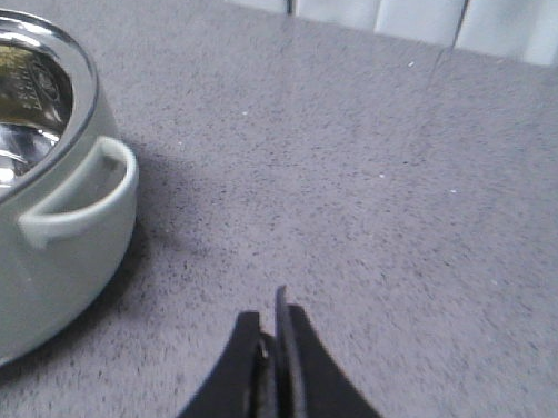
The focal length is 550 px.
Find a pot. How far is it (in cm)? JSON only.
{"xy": [2, 275], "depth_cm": 28.4}
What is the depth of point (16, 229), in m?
0.273
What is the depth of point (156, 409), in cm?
33.2
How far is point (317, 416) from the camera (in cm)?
7.5
